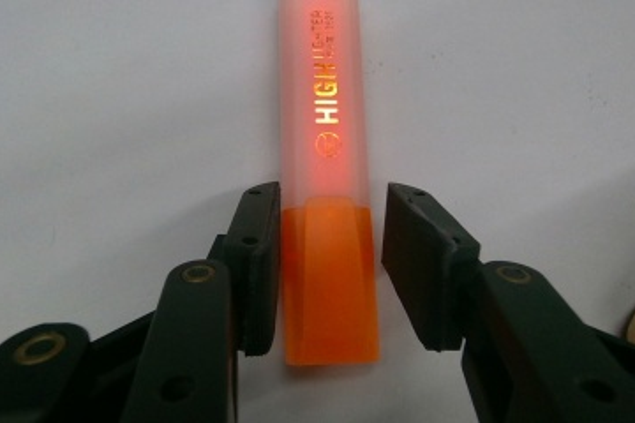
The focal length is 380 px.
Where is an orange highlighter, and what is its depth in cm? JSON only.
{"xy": [330, 337], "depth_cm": 9.4}
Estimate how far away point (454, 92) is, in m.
0.128
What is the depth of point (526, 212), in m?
0.120
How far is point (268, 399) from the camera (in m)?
0.102
